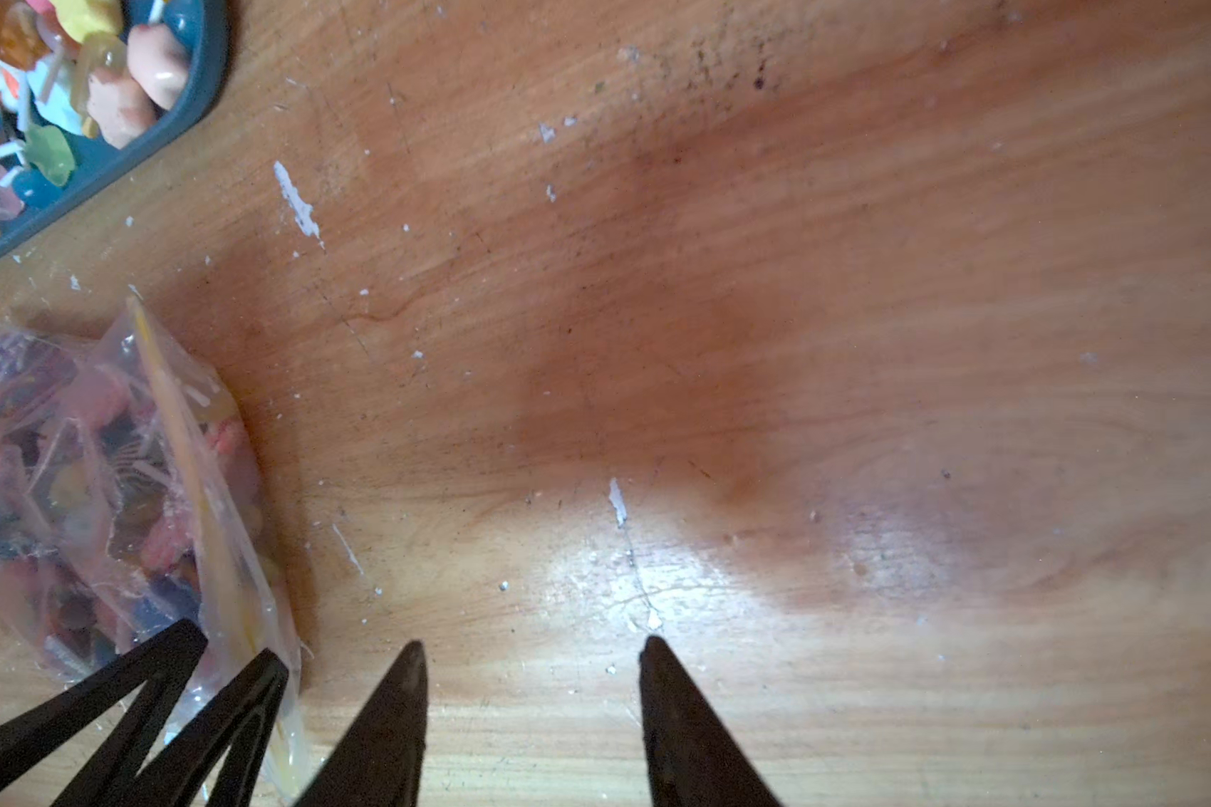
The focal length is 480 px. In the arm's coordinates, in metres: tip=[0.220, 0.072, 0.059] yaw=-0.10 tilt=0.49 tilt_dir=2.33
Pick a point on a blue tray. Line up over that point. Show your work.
Blue tray: pixel (102, 164)
Spot straight below the gripper: (602, 552)
Gap right in the picture: about -0.206 m
Gap up in the picture: about 0.118 m
Picture right, in the arm's axes = (cos(yaw), sin(yaw)) = (cos(-0.10), sin(-0.10)) = (0.995, -0.100)
Picture up, in the arm's axes = (-sin(yaw), cos(yaw)) = (0.100, 0.995)
Move = gap right * picture right + gap up * picture up = -0.206 * (0.995, -0.100) + 0.118 * (0.100, 0.995) = (-0.193, 0.138) m
Goal = tip + move = (0.220, 0.072) + (-0.193, 0.138) = (0.027, 0.210) m
Distance to move = sqrt((-0.193)^2 + 0.138^2) = 0.237 m
Lined up already (within 0.02 m)? 0.237 >= 0.02, so no
